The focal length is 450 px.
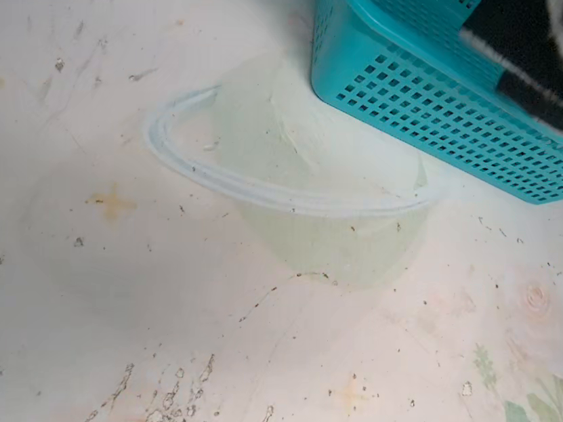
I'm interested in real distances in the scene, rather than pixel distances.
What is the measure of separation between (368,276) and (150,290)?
0.513 ft

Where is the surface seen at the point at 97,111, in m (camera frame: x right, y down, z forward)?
(-0.108, -0.053, 0.302)

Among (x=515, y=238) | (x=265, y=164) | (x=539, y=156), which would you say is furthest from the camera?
(x=515, y=238)

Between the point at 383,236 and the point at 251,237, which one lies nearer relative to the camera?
the point at 251,237

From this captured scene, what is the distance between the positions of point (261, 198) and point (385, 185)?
0.379 ft

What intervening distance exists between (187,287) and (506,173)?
1.012ft

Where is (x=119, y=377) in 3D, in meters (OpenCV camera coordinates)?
(-0.085, 0.084, 0.245)

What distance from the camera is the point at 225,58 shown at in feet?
1.182

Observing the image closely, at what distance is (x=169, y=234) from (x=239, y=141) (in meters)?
0.084

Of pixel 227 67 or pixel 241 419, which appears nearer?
pixel 241 419

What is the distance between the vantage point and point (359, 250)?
342 millimetres

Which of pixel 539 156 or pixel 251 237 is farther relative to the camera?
pixel 539 156

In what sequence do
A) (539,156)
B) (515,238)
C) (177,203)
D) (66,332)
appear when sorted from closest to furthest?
(66,332), (177,203), (539,156), (515,238)

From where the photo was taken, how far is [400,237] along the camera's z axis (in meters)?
0.365

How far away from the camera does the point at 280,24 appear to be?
1.308 feet

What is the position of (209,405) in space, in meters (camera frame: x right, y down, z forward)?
(-0.041, 0.106, 0.256)

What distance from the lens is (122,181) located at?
0.290 m

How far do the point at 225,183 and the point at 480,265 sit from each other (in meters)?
0.238

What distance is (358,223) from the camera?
13.89 inches

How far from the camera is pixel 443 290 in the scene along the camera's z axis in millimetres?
363

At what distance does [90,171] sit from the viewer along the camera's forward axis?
0.285 meters

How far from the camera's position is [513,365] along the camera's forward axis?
36.5 centimetres

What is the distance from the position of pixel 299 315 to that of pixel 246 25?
0.216 meters
